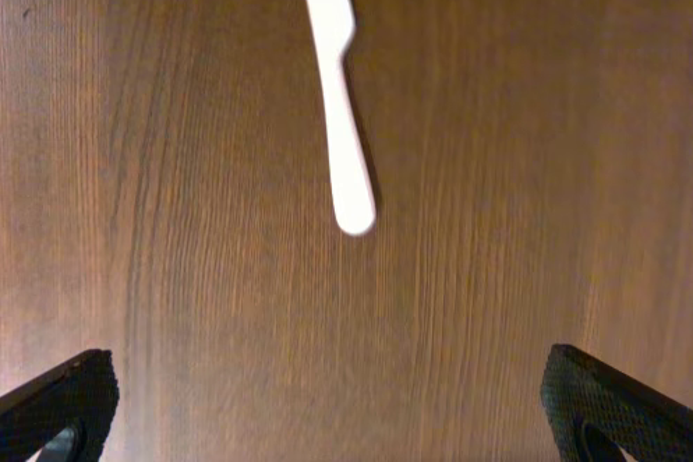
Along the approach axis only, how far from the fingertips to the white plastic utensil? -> approximately 19.5 cm
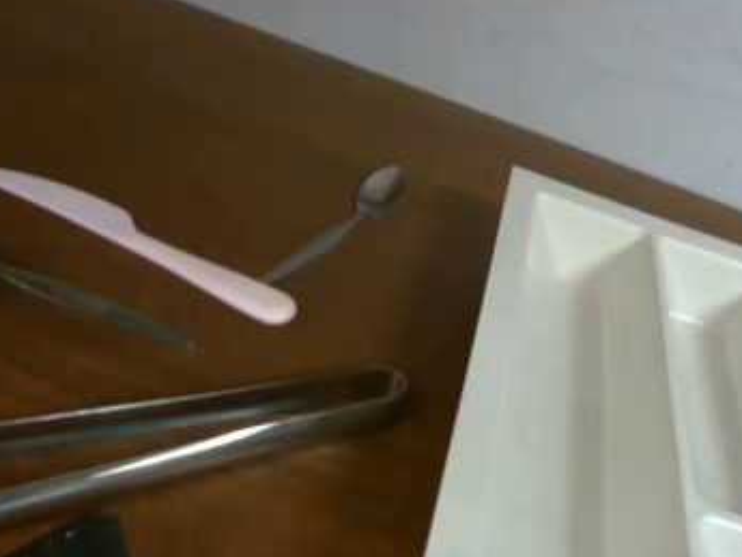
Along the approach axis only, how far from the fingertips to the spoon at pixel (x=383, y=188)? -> approximately 37.6 cm
